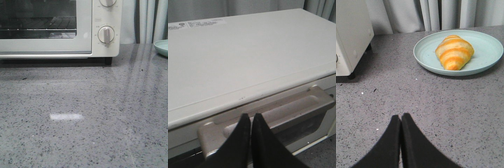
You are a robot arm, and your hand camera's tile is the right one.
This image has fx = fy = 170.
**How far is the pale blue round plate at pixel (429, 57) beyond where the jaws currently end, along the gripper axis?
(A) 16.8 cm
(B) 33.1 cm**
B

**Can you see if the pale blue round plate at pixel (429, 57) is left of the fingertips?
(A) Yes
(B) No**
B

